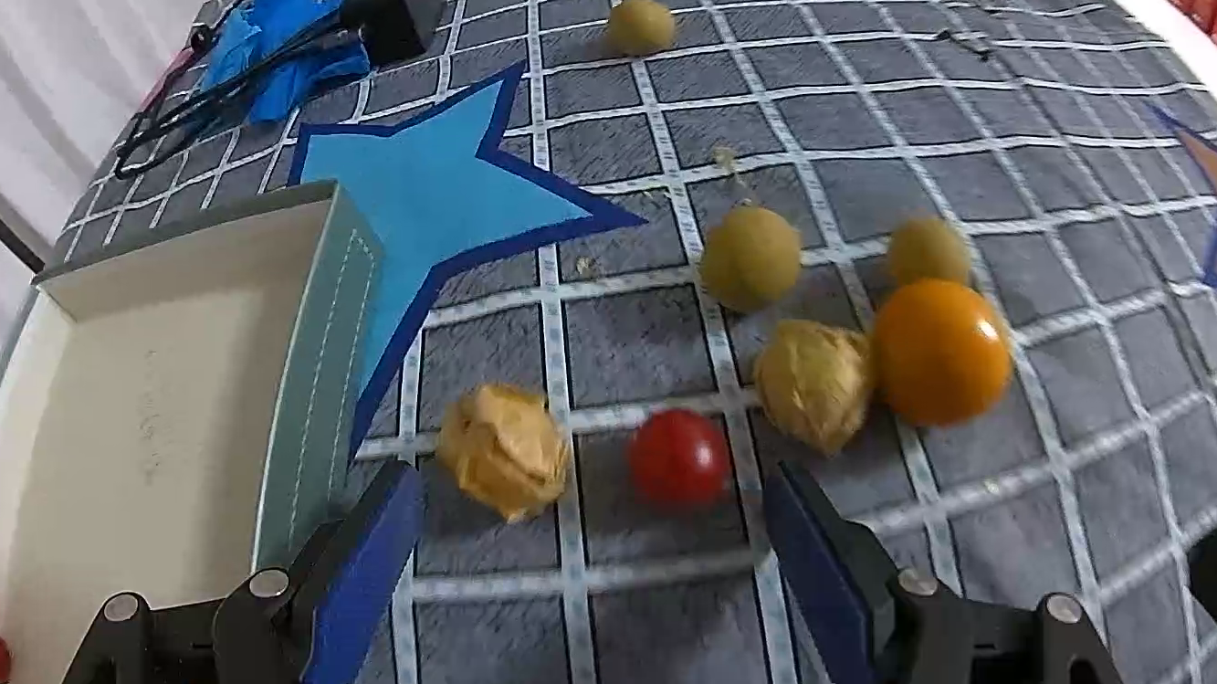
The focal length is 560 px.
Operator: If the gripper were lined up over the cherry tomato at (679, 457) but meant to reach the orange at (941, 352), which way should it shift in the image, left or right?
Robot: Right.
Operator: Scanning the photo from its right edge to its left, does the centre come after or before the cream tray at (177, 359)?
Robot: Before.
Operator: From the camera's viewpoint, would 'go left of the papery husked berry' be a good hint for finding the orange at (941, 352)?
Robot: No.
